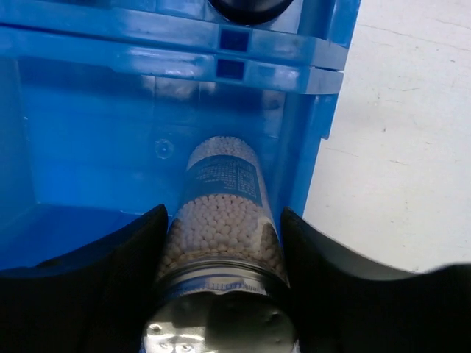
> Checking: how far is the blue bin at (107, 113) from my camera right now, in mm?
224
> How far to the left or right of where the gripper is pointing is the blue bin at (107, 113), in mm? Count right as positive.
-95
